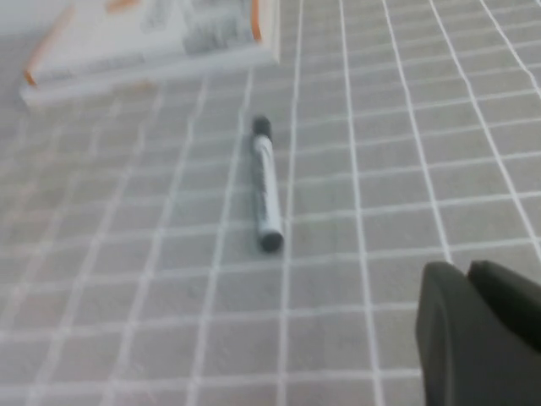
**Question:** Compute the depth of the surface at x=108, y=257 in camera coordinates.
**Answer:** 36.7 cm.

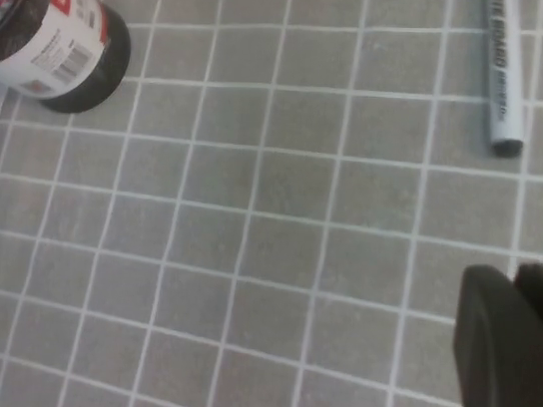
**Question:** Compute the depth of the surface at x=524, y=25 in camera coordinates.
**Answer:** 32.3 cm.

